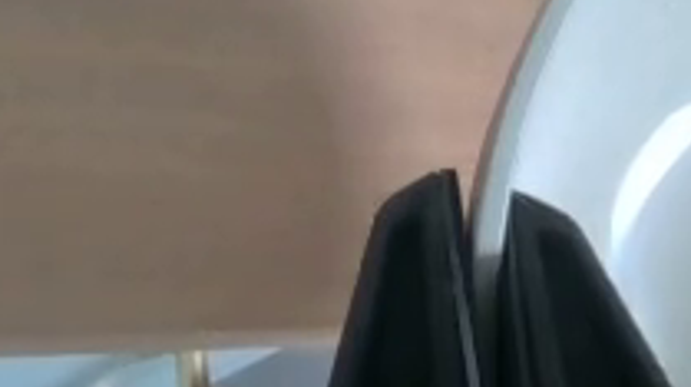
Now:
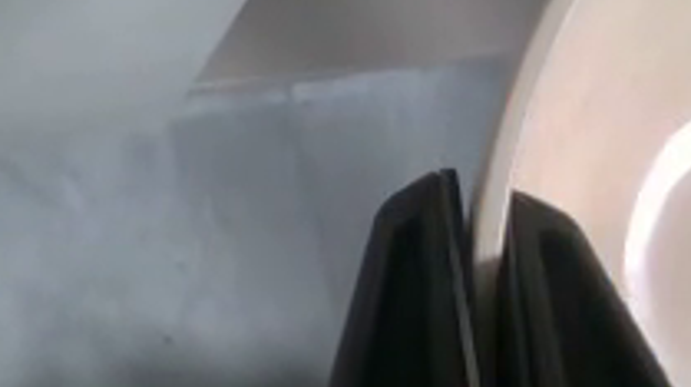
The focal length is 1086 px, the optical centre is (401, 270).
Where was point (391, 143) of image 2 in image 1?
out of view
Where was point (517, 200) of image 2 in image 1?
on the gripper
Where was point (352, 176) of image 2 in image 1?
out of view
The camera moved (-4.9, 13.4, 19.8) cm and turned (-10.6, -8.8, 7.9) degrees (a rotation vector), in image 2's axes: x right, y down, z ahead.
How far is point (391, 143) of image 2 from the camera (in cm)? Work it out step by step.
In image 1: out of view, so can't triangulate
Depth ~ 82.9 cm
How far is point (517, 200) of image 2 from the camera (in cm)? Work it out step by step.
In image 1: it moves with the camera, so can't triangulate
Depth ~ 11.0 cm
